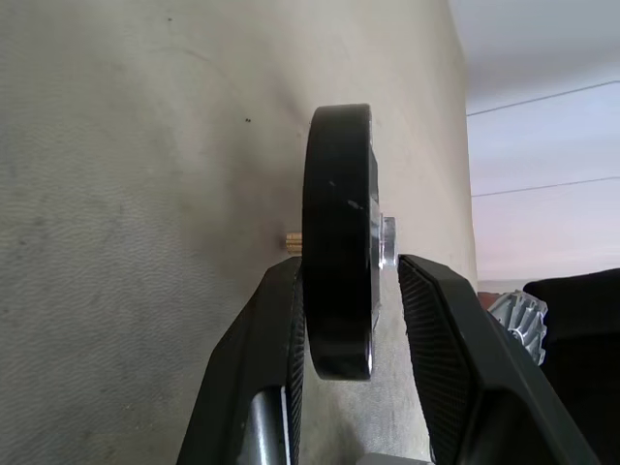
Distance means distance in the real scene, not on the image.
From the spot at (x=56, y=179) to the spot at (x=46, y=417) it is 4.0cm.
The range from the camera to the spot at (x=56, y=179) is 6.6cm.
Looking at the spot at (x=183, y=60) and the spot at (x=77, y=163), the one further back is the spot at (x=183, y=60).
Of the spot at (x=146, y=252) and the spot at (x=46, y=417), the more remote from the camera is the spot at (x=146, y=252).
